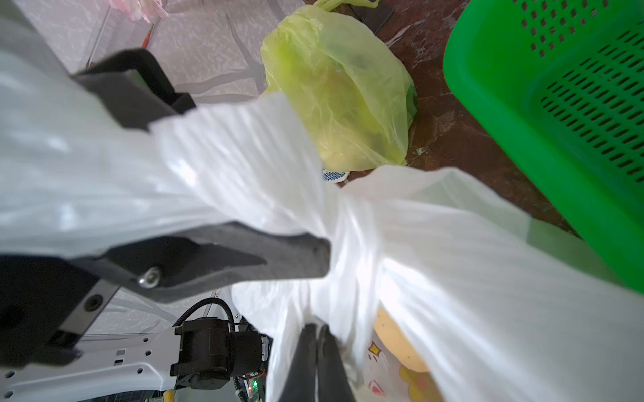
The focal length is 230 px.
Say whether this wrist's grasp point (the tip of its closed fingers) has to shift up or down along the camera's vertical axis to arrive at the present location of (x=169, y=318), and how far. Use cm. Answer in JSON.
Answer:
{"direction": "down", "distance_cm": 25.6}

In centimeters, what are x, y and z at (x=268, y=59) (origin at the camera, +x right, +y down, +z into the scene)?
(-5.6, -16.3, 27.7)

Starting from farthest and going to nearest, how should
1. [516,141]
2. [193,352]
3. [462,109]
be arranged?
[193,352] → [462,109] → [516,141]

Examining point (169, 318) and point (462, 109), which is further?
point (169, 318)

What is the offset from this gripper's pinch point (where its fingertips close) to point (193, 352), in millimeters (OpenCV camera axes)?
(-173, 149, 227)

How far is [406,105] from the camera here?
10.97 inches

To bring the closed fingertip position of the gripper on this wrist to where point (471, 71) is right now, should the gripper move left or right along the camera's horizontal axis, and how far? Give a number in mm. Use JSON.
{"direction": "right", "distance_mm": 124}

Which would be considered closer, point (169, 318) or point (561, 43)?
point (561, 43)

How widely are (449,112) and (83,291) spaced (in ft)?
1.14

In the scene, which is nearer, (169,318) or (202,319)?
(202,319)

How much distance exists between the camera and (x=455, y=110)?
27.5cm

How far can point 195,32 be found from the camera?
0.48 m

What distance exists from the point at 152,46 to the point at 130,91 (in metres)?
0.55

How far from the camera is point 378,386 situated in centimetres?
23.5

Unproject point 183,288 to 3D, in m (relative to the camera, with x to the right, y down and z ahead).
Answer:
(-0.043, 0.027, 0.075)

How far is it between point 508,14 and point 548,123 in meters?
0.10

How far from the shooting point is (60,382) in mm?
253

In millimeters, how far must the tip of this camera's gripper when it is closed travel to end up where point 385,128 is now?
227

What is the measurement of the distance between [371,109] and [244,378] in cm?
42.9

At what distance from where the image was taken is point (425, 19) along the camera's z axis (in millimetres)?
352

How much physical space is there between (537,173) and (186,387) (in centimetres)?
42.6

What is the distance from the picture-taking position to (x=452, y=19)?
12.35 inches

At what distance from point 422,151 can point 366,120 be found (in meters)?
0.08

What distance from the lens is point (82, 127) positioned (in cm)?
4.5

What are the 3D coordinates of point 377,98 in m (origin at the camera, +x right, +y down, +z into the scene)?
(0.071, -0.109, 0.255)

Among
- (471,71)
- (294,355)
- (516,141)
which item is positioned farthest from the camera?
(471,71)

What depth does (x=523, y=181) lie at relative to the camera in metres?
0.21
